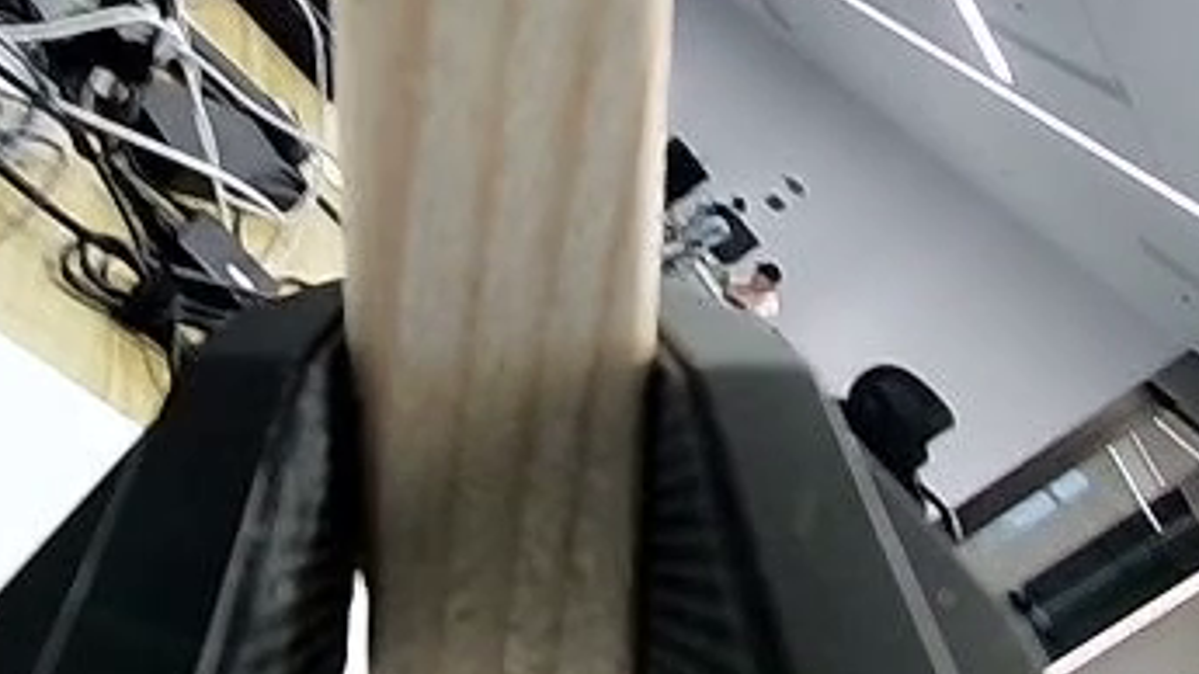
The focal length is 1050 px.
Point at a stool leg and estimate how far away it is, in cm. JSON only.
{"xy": [495, 290], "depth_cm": 7.7}
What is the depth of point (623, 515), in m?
0.08
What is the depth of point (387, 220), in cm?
7.6
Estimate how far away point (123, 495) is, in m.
0.07
